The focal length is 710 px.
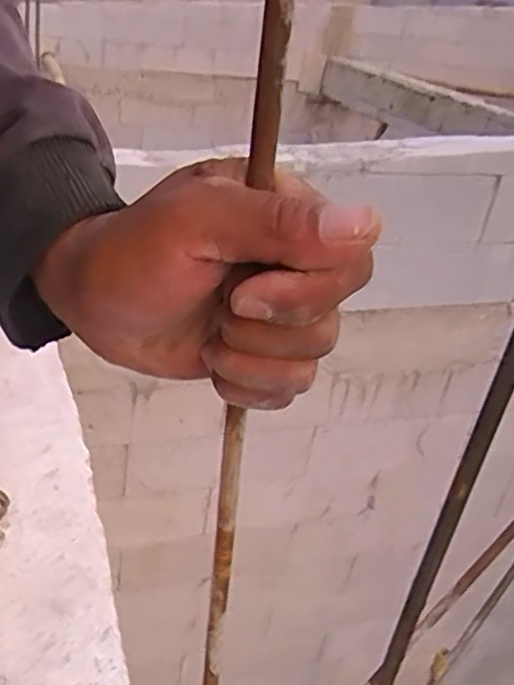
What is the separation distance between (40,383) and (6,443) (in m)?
0.183

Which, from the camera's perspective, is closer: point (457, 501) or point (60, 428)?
point (457, 501)

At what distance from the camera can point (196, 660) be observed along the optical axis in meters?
2.473

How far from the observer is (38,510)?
3.278 ft

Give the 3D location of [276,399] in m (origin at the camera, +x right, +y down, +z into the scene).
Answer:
(0.006, 0.021, 0.262)

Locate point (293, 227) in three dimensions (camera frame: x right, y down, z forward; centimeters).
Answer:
(1.0, -3.5, 21.8)

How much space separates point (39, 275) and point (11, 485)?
33.43 inches

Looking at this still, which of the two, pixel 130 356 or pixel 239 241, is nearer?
pixel 239 241

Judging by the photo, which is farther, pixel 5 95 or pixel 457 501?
pixel 5 95

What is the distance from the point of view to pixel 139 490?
2098 mm

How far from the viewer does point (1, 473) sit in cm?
105.5

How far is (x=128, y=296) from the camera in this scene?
0.228m

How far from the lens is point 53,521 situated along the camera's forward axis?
3.231 ft

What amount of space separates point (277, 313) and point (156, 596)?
250.0 centimetres

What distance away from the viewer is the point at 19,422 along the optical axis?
44.98 inches

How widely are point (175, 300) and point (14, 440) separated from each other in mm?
968

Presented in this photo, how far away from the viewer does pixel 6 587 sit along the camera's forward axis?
0.902m

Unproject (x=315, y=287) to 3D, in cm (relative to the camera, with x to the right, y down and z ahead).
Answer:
(1.8, -1.7, 22.1)

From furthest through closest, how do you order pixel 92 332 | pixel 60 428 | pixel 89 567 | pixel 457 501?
1. pixel 60 428
2. pixel 89 567
3. pixel 92 332
4. pixel 457 501

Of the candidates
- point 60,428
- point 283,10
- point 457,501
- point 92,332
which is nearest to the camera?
point 283,10

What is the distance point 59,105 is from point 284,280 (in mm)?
132

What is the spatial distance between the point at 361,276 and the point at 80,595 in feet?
2.606

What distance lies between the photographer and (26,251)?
0.872 feet
